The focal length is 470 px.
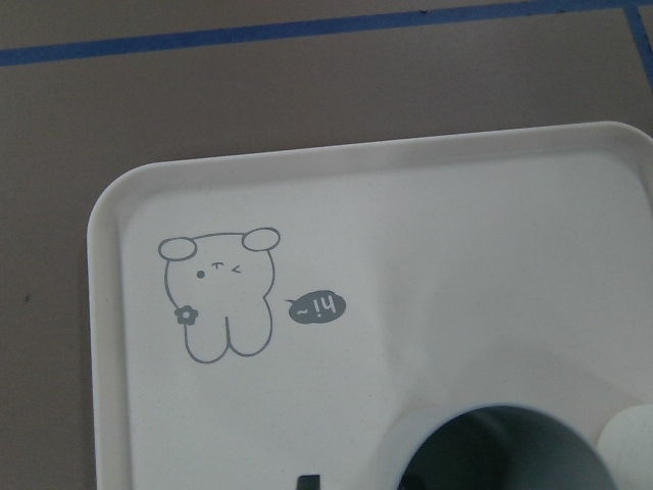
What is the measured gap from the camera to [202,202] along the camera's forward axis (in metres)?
0.242

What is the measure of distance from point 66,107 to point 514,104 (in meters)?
0.247

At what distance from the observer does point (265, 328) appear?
232 mm

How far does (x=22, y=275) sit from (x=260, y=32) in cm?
17.9

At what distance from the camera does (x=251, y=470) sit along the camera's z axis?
0.713 ft

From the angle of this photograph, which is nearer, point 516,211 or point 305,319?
point 305,319

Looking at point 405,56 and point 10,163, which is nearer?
point 10,163

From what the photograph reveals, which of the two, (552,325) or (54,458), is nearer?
(54,458)

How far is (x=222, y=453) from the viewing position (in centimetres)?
21.8

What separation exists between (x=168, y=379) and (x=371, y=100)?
181 mm

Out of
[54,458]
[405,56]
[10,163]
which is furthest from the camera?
[405,56]

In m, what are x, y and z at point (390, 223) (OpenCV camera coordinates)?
(0.033, -0.013, 0.250)

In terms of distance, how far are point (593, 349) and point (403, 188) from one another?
12.9 cm

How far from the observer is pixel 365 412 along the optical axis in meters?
0.228

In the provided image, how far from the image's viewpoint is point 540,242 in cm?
25.5

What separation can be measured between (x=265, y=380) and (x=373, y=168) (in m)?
0.122

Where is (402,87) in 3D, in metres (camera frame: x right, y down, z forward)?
(0.043, -0.091, 0.270)

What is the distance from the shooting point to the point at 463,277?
247 mm

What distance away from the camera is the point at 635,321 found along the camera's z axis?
0.820 ft

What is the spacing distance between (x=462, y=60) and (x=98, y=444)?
0.903 ft

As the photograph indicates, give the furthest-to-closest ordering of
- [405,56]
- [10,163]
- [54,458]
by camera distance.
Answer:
[405,56] > [10,163] > [54,458]

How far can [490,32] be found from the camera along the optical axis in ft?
0.931

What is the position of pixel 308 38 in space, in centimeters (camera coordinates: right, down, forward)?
(-1.1, -12.0, 27.2)
